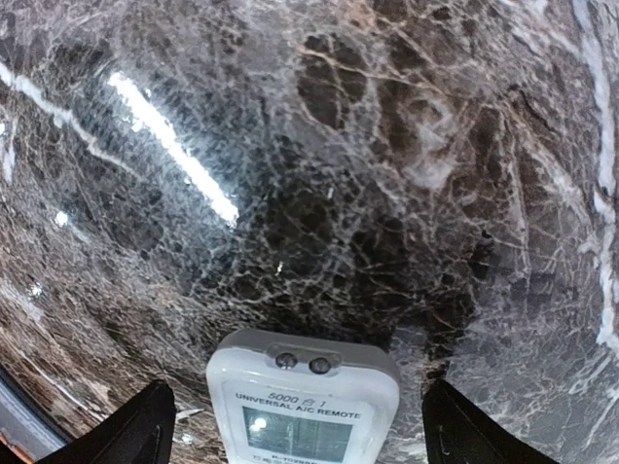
the spot at pixel 497,60 observed depth (cm): 5.6
measured depth of the spot at pixel 361,364 (cm): 7.2
farther-by the spot at pixel 12,227 vs the spot at pixel 107,124 (cm): 2.5
distance from camera to the spot at pixel 186,296 (cm): 9.4
